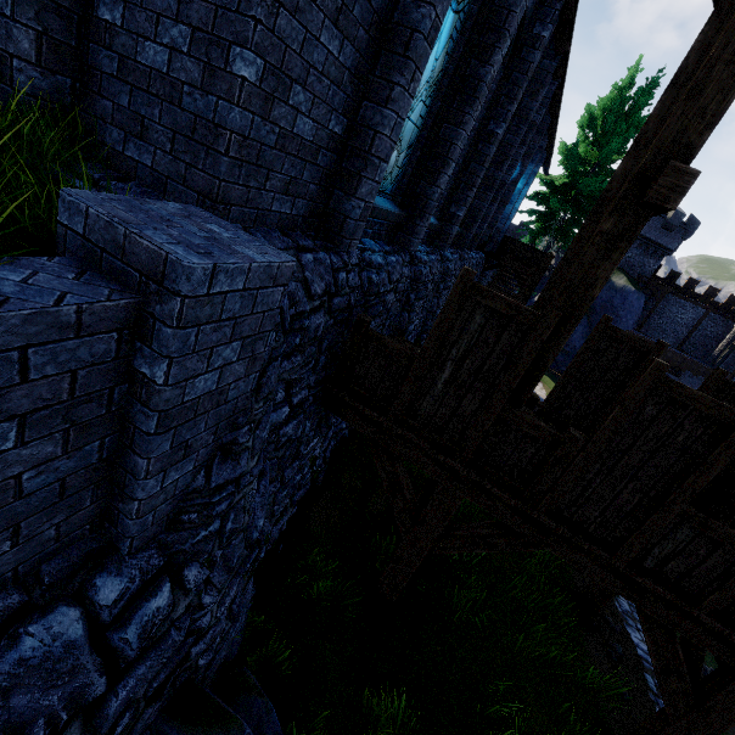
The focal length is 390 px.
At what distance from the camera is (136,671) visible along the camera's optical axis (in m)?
2.84

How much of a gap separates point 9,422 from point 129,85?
311cm

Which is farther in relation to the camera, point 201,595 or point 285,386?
point 285,386

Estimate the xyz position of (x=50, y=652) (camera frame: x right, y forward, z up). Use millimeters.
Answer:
(-1845, 2296, -1655)

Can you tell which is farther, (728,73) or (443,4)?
(443,4)

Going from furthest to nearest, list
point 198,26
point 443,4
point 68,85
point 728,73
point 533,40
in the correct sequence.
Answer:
point 533,40 > point 443,4 > point 68,85 > point 728,73 > point 198,26

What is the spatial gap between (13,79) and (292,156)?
2.34 metres

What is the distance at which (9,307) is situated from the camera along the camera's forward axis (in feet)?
5.12

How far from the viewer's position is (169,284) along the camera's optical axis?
1.97 metres

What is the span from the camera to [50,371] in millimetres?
1833

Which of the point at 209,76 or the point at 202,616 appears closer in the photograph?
the point at 209,76

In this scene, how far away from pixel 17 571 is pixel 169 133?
336 cm

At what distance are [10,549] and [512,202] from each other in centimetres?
2107

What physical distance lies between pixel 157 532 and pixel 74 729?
1147 mm

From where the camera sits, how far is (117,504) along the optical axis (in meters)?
2.67

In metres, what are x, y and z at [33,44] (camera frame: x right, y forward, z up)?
(-2.73, 3.11, 2.64)

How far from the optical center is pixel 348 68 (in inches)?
152

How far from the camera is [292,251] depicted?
13.3 ft

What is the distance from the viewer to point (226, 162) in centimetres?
316

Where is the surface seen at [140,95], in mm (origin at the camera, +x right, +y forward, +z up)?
(-1951, 3280, 2339)

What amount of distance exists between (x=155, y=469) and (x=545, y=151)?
24008 mm

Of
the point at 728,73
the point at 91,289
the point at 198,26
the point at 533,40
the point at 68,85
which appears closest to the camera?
the point at 91,289

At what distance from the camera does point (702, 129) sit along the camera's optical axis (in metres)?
3.35
